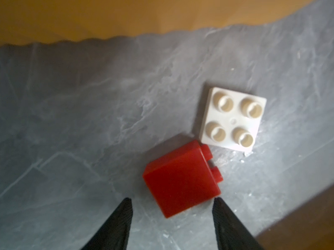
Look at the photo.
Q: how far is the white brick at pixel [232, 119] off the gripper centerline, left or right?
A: right: 3 centimeters
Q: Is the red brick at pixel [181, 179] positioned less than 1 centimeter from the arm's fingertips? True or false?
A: false
